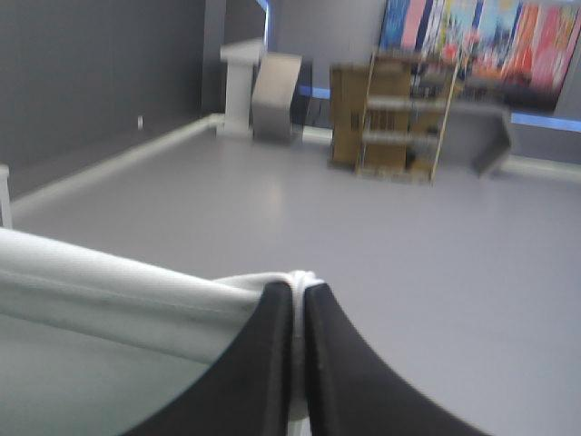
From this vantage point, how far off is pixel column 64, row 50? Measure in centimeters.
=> That's 337.5 centimeters.
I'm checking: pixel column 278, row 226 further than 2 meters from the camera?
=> yes
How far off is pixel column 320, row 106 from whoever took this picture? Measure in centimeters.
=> Roughly 611.4 centimeters.
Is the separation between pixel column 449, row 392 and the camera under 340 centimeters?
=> yes
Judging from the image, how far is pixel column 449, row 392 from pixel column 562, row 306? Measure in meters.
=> Somewhere around 1.219 meters.
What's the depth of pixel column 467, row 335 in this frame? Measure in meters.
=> It's roughly 2.289 meters from the lens.
